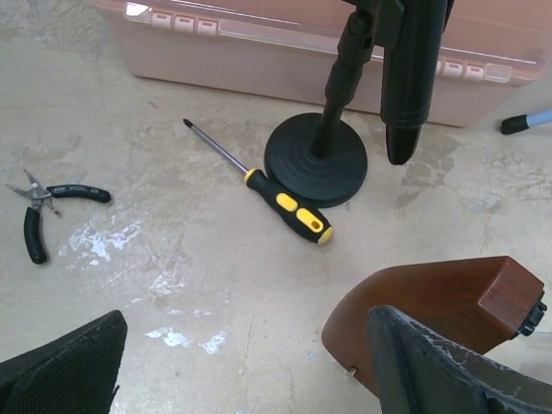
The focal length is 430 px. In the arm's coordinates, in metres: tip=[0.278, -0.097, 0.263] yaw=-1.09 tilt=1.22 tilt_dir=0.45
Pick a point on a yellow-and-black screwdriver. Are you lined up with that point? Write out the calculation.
Yellow-and-black screwdriver: pixel (301, 216)
Where the gripper would land if lowered straight down: (241, 376)
Offset right in the image ≈ 0.053 m
Offset up in the image ≈ 0.144 m
Image right, in the arm's axes = (cos(yaw), sin(yaw)) = (cos(-1.09), sin(-1.09)) = (0.462, -0.887)
Image up, in the arm's axes = (-sin(yaw), cos(yaw)) = (0.887, 0.462)
Move = offset right × image right + offset up × image up = 0.053 × (0.462, -0.887) + 0.144 × (0.887, 0.462) = (0.152, 0.020) m
Target = tip + move = (0.278, -0.097) + (0.152, 0.020) = (0.430, -0.077) m
Distance to move = √(0.152² + 0.020²) = 0.153 m
Lined up (within 0.02 m)? 0.153 ≥ 0.02, so no
